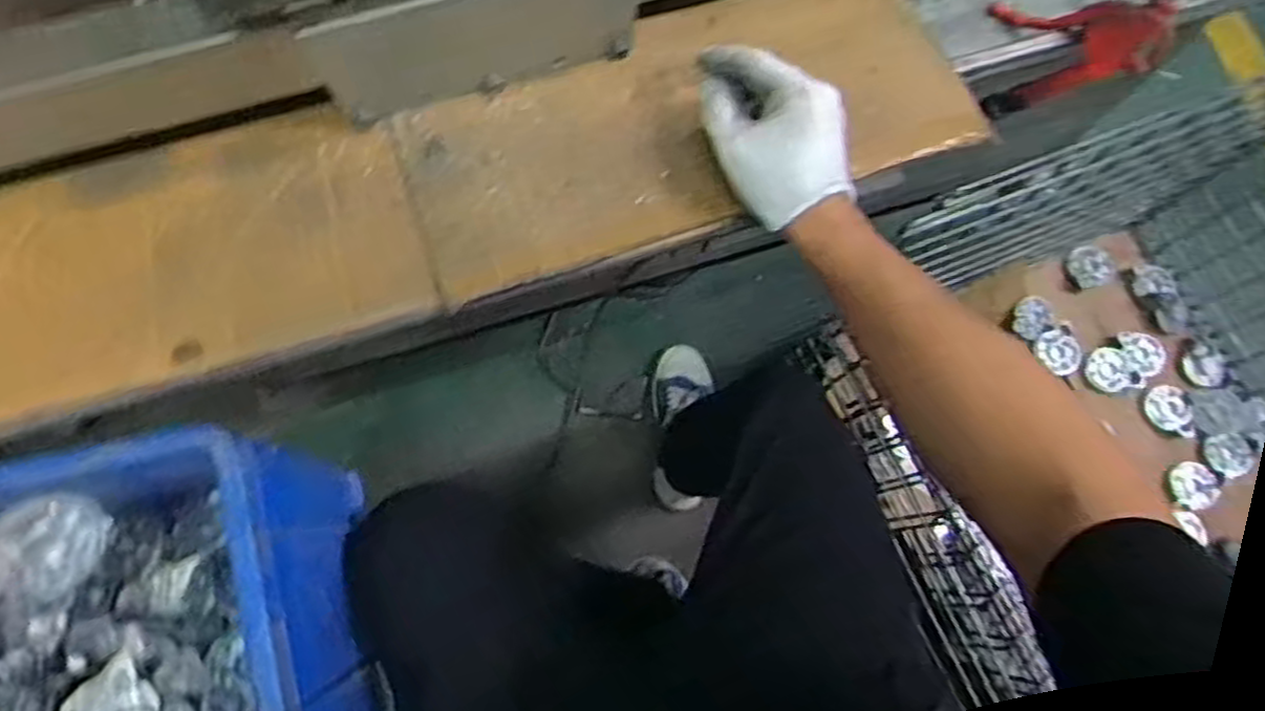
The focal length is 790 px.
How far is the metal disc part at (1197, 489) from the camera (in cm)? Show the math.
Edges: (1166, 485), (1220, 485)
Real size: about 8.2 cm
Apparent size = 1220 - 1166 = 54 px
Distance = focal length * real size / apparent size = 790 * 8.2 / 54 = 120.0 cm
